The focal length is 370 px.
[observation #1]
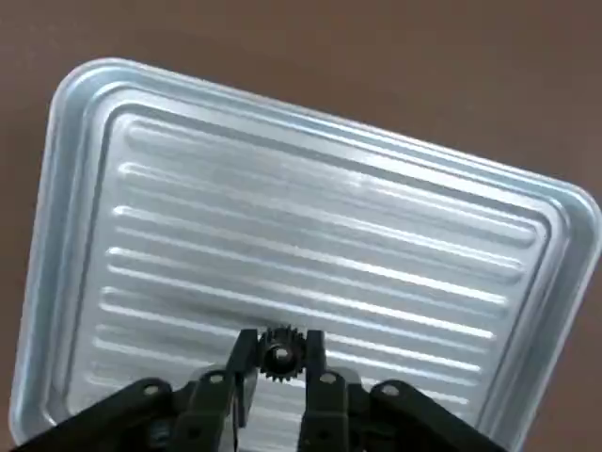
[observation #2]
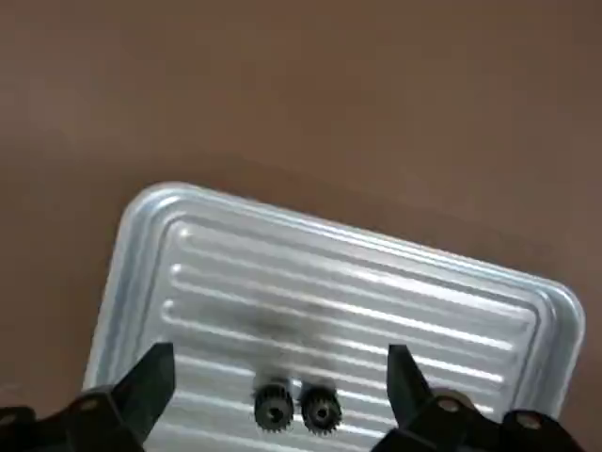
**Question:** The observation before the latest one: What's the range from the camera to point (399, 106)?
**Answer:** approximately 6.7 inches

